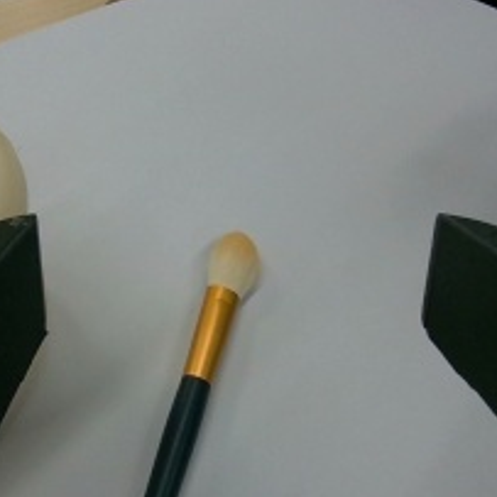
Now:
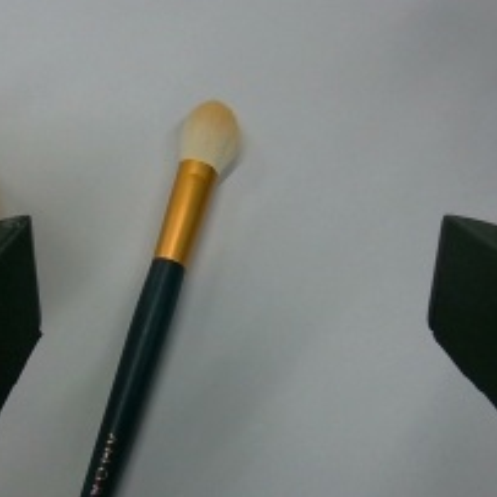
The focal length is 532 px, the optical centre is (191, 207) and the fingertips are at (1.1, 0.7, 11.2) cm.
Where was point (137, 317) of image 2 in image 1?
[167, 431]
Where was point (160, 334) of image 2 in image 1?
[187, 448]
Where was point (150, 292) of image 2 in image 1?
[179, 408]
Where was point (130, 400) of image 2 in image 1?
out of view
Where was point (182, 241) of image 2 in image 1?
[209, 359]
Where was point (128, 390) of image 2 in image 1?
[161, 493]
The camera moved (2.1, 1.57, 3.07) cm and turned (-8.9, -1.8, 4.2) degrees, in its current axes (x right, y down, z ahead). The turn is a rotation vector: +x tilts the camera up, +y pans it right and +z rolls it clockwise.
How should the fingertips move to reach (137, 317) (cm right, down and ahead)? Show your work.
In image 1: (167, 431)
Lens distortion: small
Without the rotation = (167, 431) rotated by (8.9, 1.8, -4.2) degrees = (197, 339)
Disparity in x = 197 − 137 = 60 px
Pixels from centre = 197 − 191 = 6 px
Depth = (focal length × move right − pixels from centre × move ahead) / disparity = (532 × 2.1 − 6 × 3.07) / 60 = (1117.2 − 18.42) / 60 = 1098.78 / 60 = 18.3 cm
Right of the camera = (x − centre x) × depth / focal length = (137 − 191) × 18.3 / 532 = -1.9 cm
Down from the camera = (y − centre y) × depth / focal length = (317 − 207) × 18.3 / 532 = 3.8 cm
Offset = (right, down, depth) − fingertips = (-1.9, 3.8, 18.3) − (1.1, 0.7, 11.2) = (-3.0, 3.1, 7.1) cm
Between the fingers? no
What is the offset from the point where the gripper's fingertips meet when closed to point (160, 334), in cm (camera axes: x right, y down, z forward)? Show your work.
In image 1: (187, 448)
Lens distortion: small
Without the rotation = (187, 448) rotated by (8.9, 1.8, -4.2) degrees = (217, 354)
Disparity in x = 217 − 160 = 57 px
Pixels from centre = 217 − 191 = 26 px
Depth = (focal length × move right − pixels from centre × move ahead) / disparity = (532 × 2.1 − 26 × 3.07) / 57 = (1117.2 − 79.82) / 57 = 1037.38 / 57 = 18.2 cm
Right of the camera = (x − centre x) × depth / focal length = (160 − 191) × 18.2 / 532 = -1.1 cm
Down from the camera = (y − centre y) × depth / focal length = (334 − 207) × 18.2 / 532 = 4.3 cm
Offset = (right, down, depth) − fingertips = (-1.1, 4.3, 18.2) − (1.1, 0.7, 11.2) = (-2.2, 3.6, 7.0) cm
Between the fingers? no
